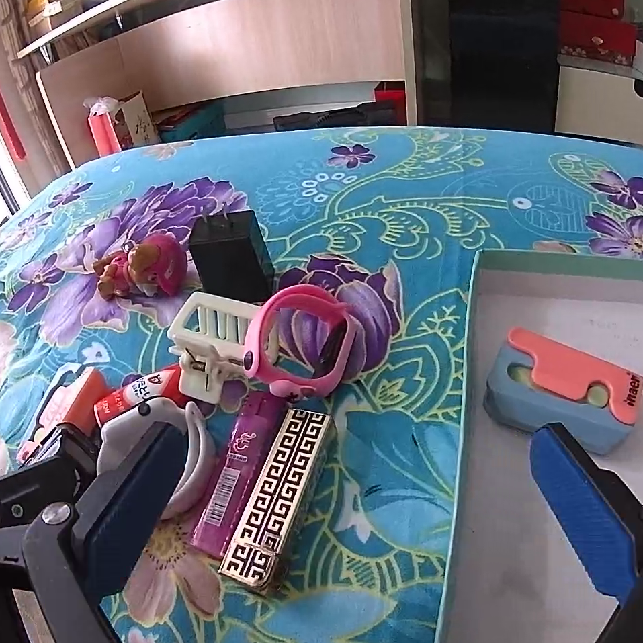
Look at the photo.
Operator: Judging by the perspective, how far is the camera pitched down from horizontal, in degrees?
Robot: ~47°.
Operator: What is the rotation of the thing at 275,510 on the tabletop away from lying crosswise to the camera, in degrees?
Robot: ~70°.
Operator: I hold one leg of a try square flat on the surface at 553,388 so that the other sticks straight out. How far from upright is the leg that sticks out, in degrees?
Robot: ~8°.
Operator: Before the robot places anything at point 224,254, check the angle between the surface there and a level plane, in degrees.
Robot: ~88°.
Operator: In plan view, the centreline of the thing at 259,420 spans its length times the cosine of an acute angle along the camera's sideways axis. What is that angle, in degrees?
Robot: ~72°.
